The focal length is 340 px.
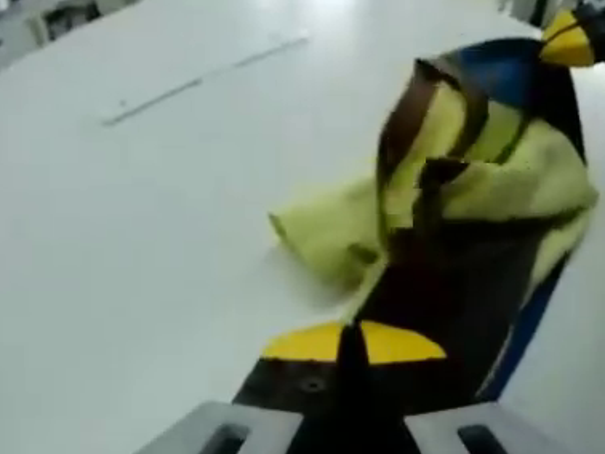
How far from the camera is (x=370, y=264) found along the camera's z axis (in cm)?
19.6

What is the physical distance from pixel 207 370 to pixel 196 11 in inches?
25.04

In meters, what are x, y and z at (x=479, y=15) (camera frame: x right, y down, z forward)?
(0.338, -0.410, 0.504)

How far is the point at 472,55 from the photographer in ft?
0.616

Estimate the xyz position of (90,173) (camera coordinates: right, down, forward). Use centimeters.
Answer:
(-20.5, -4.3, 27.7)

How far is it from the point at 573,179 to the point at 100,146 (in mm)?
422

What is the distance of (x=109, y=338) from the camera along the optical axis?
0.185 m

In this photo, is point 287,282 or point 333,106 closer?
point 287,282

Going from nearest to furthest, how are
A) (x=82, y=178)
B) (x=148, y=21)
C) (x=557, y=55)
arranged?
(x=557, y=55) → (x=82, y=178) → (x=148, y=21)

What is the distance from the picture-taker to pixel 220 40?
436 millimetres

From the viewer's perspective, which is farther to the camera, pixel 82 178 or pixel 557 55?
pixel 82 178

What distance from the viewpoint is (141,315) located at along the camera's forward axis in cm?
19.4

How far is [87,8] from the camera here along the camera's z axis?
9.617 feet

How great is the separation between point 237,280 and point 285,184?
8.5 centimetres

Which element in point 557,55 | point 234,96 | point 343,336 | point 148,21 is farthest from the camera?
point 148,21

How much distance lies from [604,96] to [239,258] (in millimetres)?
530

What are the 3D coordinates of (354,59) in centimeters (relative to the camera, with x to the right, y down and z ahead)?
(6.0, -20.1, 37.3)

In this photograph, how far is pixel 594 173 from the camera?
23.7 centimetres

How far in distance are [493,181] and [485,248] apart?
1.59 inches

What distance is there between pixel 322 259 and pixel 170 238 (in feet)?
0.363

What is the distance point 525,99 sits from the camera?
19.3 cm

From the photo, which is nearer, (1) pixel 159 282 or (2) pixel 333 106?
(1) pixel 159 282

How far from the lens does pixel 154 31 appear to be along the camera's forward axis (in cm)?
50.3
